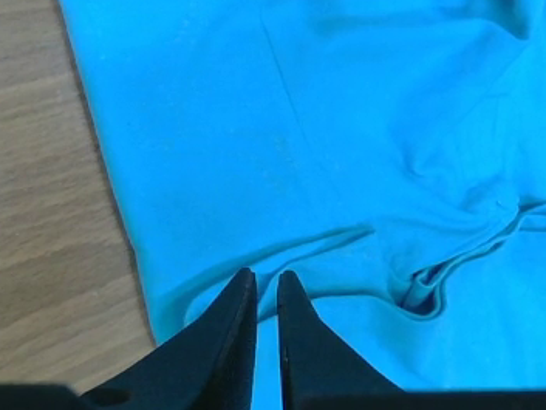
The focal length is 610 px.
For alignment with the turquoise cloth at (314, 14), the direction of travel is right.
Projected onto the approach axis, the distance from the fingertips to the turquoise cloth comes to 12.6 cm.
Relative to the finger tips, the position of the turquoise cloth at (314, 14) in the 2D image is higher.
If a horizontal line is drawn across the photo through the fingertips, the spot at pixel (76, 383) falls below it.
